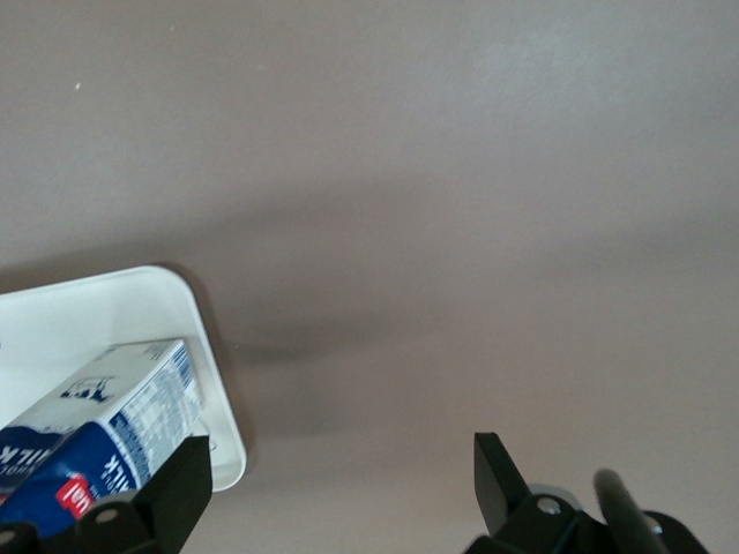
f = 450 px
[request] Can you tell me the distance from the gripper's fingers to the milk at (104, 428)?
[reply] 19.3 centimetres
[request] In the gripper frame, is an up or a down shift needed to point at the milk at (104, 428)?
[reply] down
